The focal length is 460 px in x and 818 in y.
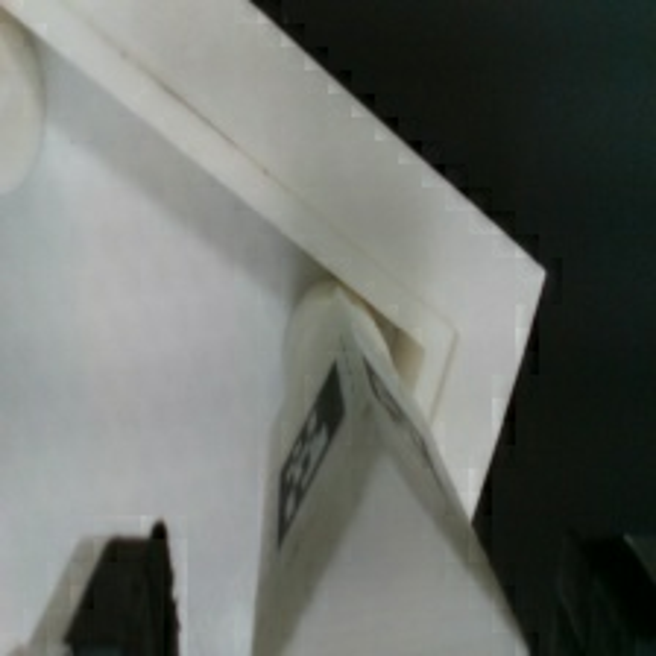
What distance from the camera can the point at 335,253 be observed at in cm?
13.6

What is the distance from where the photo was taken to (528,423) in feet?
0.598

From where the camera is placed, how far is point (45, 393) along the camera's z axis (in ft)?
0.518

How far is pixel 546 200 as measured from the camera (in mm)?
171

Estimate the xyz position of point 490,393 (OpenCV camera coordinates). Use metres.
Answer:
(0.050, 0.013, 0.147)

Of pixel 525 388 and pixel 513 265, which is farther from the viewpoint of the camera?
pixel 525 388

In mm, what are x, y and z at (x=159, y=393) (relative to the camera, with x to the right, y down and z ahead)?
(-61, 14, 163)

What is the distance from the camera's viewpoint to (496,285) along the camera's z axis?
0.143 meters

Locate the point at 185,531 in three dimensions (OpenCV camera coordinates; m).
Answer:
(-0.054, 0.043, 0.171)

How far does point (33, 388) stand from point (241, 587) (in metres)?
0.082

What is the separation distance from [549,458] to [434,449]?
0.093m

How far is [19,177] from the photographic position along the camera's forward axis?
0.141m

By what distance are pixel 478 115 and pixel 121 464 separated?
0.144 metres

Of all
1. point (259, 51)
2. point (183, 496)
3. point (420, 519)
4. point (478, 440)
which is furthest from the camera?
point (183, 496)

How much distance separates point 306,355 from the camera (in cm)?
11.4

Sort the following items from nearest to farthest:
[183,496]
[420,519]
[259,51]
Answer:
[420,519]
[259,51]
[183,496]

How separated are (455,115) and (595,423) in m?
0.092

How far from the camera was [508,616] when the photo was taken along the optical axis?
76mm

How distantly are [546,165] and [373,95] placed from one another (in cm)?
6.6

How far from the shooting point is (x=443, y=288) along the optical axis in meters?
0.141

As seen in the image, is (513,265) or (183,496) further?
(183,496)

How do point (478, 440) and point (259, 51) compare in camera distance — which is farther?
point (478, 440)

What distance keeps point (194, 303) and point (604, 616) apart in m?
0.129
